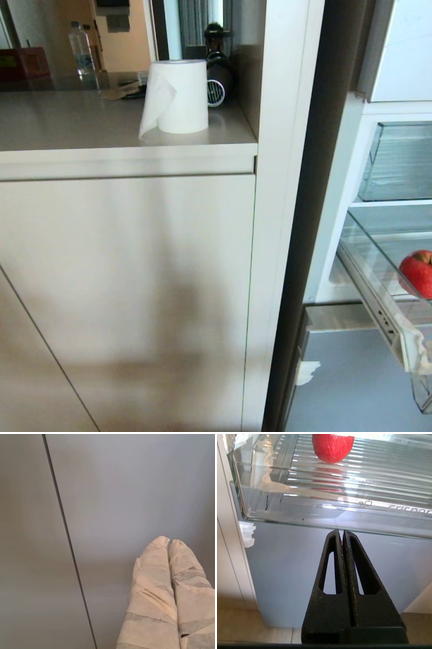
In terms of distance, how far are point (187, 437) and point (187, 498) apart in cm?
10.7

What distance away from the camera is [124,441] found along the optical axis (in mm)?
439

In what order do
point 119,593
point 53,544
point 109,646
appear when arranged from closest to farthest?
point 53,544, point 119,593, point 109,646

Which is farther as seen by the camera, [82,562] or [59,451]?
[82,562]

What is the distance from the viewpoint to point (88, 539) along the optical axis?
0.563 metres

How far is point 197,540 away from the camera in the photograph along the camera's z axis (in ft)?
1.917

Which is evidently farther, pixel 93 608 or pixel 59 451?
pixel 93 608

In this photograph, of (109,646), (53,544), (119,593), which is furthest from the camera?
(109,646)

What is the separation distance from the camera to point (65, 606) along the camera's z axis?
2.312ft

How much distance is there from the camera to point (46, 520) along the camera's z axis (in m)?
0.525

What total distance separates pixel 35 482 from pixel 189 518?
0.878 feet

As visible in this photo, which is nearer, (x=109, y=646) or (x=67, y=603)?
(x=67, y=603)

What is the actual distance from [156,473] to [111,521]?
0.116m

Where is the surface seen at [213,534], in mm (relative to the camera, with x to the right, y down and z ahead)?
(204, -14, 575)

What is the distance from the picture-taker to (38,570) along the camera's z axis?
2.002 ft

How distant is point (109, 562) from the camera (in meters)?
0.608

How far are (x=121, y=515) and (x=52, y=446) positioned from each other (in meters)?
0.161

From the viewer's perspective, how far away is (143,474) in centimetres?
47.8

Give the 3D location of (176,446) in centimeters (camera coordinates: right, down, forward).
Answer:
(10.0, -13.9, 44.8)

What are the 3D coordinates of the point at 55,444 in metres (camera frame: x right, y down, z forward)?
(-0.071, -0.133, 0.437)

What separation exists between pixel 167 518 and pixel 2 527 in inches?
11.08

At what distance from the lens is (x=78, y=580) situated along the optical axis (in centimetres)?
64.2

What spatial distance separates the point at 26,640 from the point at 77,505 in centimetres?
45.2
